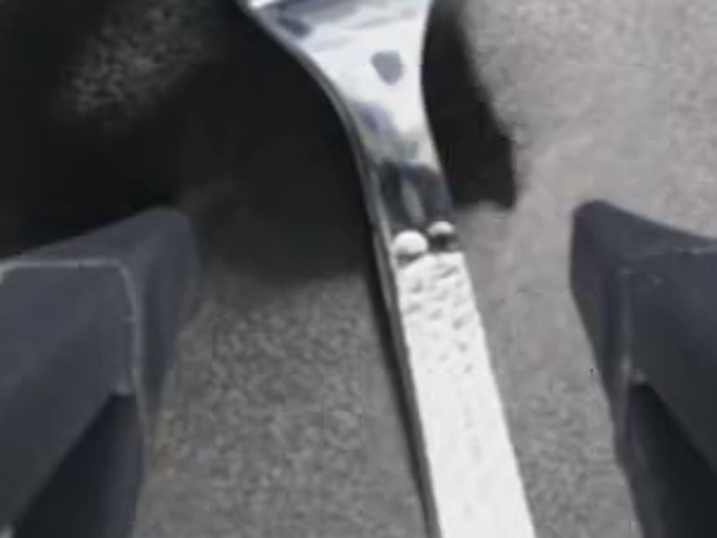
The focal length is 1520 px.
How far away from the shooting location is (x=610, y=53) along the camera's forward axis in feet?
0.515

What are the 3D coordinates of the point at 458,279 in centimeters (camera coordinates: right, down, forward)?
(1.1, 0.1, 16.4)

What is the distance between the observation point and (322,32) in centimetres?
14.9

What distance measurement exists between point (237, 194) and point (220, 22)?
1.8cm

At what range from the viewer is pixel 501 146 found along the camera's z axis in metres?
0.159

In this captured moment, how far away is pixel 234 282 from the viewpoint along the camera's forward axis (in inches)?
6.28

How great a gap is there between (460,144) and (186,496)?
0.049 meters

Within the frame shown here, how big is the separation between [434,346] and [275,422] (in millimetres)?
19

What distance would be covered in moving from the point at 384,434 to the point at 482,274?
2.2 cm

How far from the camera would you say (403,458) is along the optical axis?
174 millimetres

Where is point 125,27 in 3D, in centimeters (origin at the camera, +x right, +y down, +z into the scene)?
(-2.2, -2.3, 14.6)

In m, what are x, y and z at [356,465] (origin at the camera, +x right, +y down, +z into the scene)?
(0.000, 0.022, 0.173)

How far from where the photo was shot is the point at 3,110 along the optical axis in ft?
0.481

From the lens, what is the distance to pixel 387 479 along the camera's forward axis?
175 mm

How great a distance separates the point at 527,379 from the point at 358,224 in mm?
29

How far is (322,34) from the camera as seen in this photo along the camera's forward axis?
0.149m

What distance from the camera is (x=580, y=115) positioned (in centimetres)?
15.9

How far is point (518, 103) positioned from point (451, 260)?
0.019 metres
